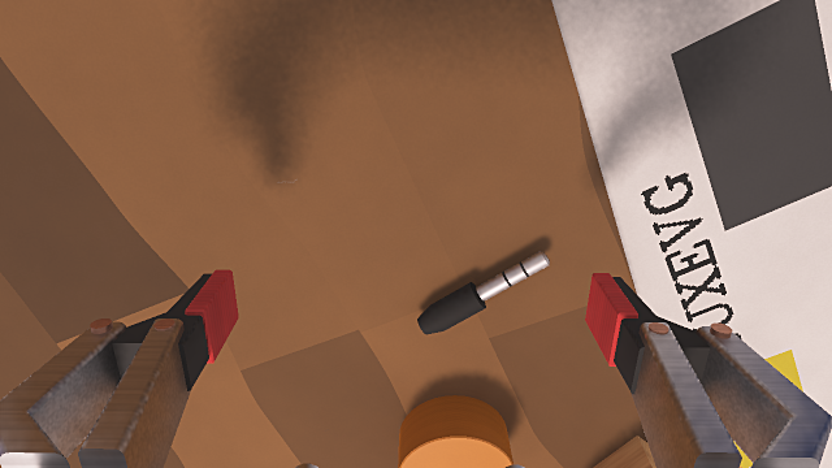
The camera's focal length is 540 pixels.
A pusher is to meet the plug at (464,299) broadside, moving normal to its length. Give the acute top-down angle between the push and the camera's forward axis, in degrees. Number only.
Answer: 34
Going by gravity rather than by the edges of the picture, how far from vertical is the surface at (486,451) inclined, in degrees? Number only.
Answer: 89
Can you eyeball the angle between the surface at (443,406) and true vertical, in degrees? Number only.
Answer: 0
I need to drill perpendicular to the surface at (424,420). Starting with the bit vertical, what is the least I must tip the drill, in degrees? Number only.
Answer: 90
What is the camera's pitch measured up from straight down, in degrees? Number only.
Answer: 26
